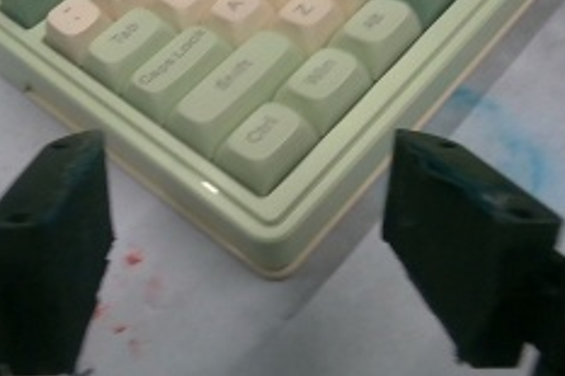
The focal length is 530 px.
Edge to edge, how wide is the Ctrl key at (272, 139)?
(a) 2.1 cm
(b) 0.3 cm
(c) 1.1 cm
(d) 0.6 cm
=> (a)
